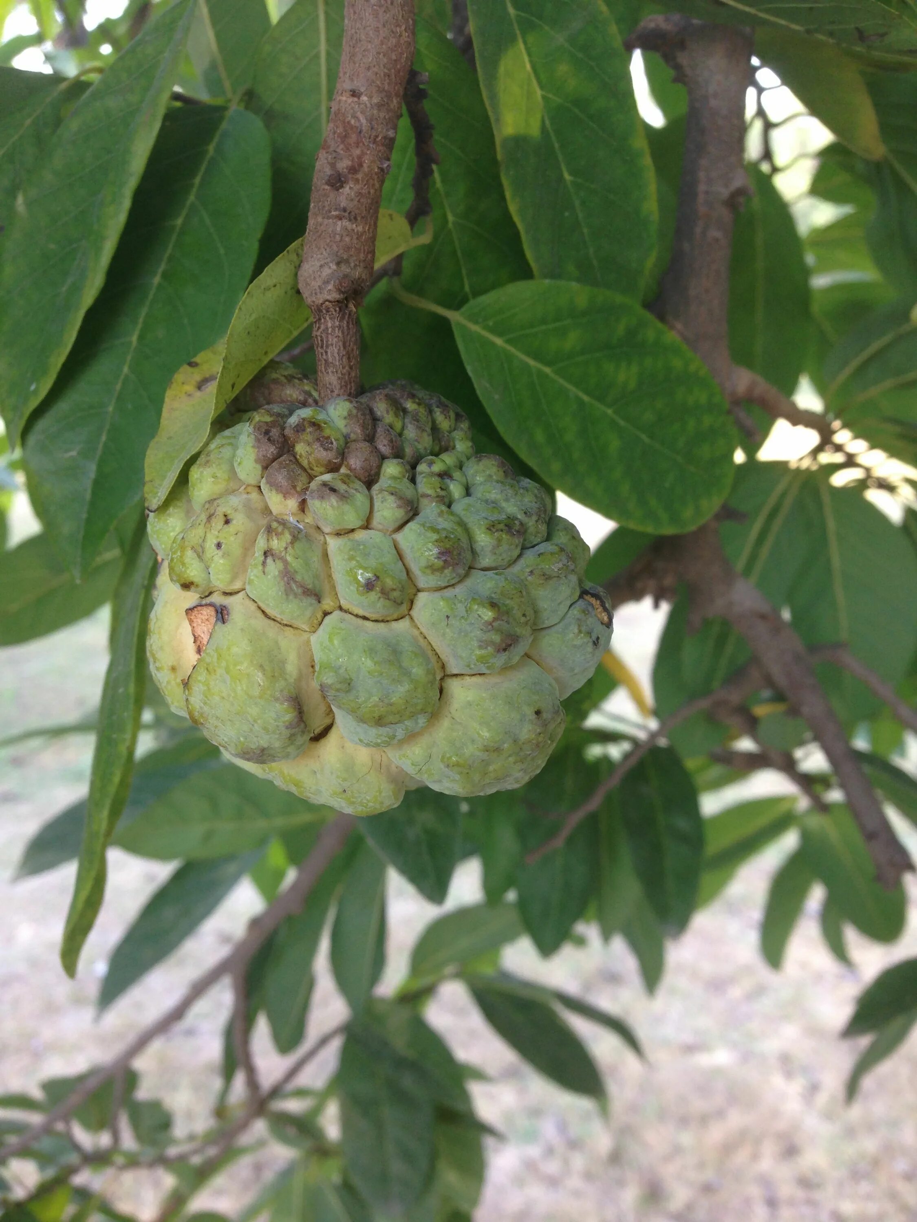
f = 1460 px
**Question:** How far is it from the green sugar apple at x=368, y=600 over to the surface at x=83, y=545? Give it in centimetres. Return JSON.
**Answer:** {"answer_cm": 8.0}

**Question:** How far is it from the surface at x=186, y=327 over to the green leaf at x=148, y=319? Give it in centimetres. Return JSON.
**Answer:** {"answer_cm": 0.9}

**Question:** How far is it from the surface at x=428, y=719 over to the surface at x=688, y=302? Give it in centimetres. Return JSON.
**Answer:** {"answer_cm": 17.3}

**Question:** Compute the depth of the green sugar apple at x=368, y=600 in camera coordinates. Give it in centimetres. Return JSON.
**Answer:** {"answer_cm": 25.2}

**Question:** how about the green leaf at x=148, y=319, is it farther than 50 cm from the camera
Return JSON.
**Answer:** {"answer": false}

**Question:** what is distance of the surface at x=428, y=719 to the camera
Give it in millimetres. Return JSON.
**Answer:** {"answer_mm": 259}

